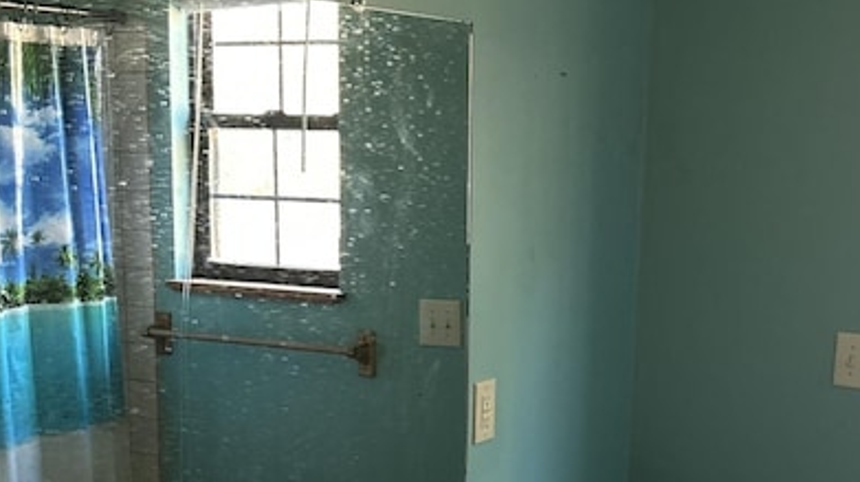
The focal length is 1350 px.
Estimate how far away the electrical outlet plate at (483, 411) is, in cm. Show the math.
Opposite edges: (485, 379), (483, 444)
Real size ≈ 12.9 cm
Size in pixels = sqrt((485 - 483)^2 + (444 - 379)^2) = 65 px
Distance = focal length * real size / size in pixels = 1350 * 12.9 / 65 = 267.9 cm
